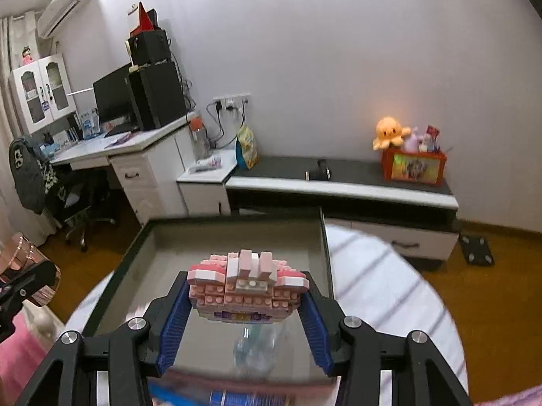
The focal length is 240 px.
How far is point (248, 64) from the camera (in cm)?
112.4
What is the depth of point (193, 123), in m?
1.33
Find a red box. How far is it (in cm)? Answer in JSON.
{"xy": [419, 167], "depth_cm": 89.2}
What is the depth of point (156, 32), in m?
0.98
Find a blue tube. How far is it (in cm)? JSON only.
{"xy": [181, 403], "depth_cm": 17.7}
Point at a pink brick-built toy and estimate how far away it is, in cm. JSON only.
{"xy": [243, 287], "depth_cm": 9.0}
